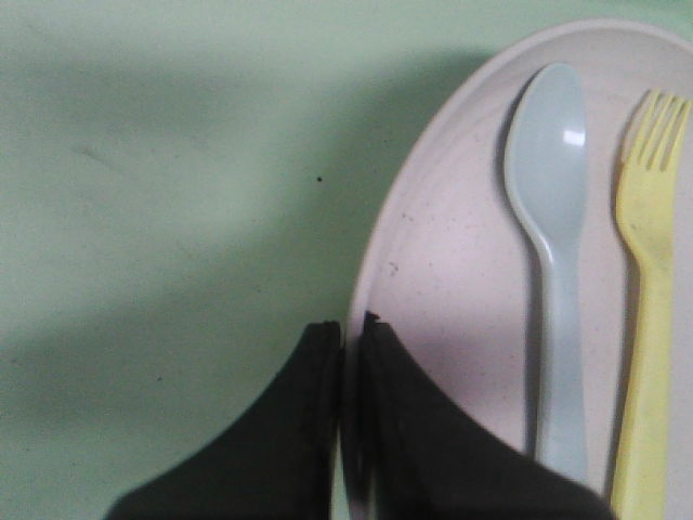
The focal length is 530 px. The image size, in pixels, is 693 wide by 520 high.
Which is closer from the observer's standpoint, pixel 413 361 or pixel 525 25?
pixel 413 361

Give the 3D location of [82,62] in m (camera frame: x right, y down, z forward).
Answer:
(-0.082, -0.054, 0.166)

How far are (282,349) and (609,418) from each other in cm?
12.0

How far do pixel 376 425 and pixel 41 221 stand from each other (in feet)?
0.395

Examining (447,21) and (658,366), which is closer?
(658,366)

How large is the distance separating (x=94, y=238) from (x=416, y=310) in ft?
0.322

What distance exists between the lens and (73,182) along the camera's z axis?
0.160 meters

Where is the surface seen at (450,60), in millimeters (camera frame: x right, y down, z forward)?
(43, -74, 223)

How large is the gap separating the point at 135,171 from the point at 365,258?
0.086m

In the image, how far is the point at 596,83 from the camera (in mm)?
180

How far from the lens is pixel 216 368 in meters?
0.169

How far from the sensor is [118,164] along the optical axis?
0.544 ft

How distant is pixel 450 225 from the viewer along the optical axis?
6.39 inches

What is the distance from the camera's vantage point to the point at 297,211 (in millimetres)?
186

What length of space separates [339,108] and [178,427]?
0.122 metres

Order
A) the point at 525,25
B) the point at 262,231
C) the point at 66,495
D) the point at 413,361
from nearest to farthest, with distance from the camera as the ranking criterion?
the point at 413,361 < the point at 66,495 < the point at 262,231 < the point at 525,25

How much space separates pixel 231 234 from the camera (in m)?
0.177

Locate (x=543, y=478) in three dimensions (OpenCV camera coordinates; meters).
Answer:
(0.023, 0.029, 0.064)

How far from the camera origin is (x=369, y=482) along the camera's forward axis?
0.318 ft

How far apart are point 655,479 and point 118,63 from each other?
0.234 meters

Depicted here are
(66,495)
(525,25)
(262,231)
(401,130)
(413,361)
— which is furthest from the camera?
(525,25)

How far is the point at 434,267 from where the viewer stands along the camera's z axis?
0.522 feet

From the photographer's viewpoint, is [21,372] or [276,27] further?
[276,27]
